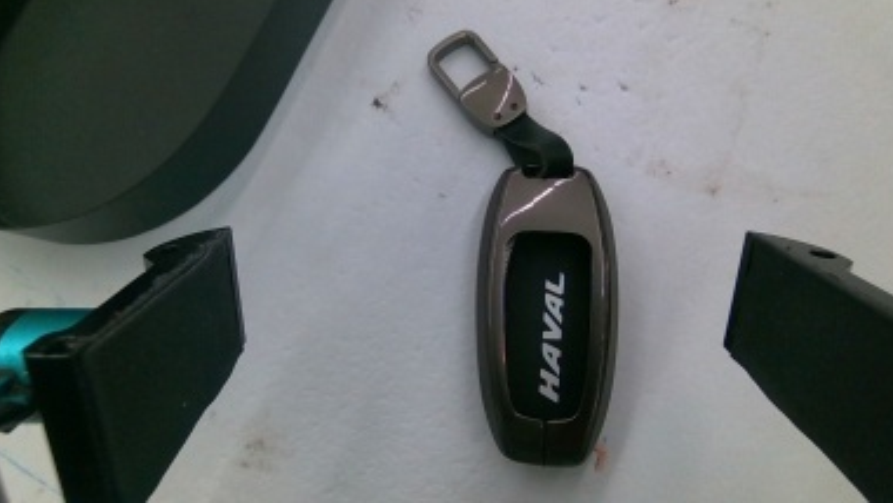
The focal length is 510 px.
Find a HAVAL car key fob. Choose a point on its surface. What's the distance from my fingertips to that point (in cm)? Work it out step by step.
Where the fingertips would meet: at (476, 254), depth ≈ 11.4 cm
HAVAL car key fob: at (548, 250), depth ≈ 15.4 cm
Ahead = object depth - fingertip depth = 15.4 - 11.4 = 4.0 cm
Right of the fingertips ≈ 2.5 cm
Down from the fingertips ≈ 0.1 cm
Total distance = sqrt(ahead^2 + right^2 + down^2) = sqrt(4.0^2 + 2.5^2 + 0.1^2) = 4.7 cm
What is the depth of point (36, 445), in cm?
17.7
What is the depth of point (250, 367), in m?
0.17
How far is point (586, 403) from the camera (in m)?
0.14
